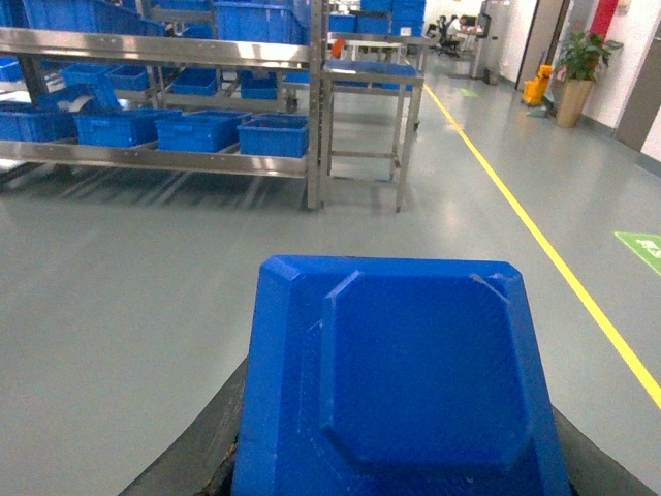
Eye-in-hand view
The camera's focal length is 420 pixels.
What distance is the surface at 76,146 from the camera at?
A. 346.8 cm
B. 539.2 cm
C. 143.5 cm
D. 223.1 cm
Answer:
D
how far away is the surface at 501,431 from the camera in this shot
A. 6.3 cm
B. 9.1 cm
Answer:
A
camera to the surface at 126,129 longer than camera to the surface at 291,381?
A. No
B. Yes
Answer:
B
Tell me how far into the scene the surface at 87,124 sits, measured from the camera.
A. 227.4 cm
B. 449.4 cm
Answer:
A
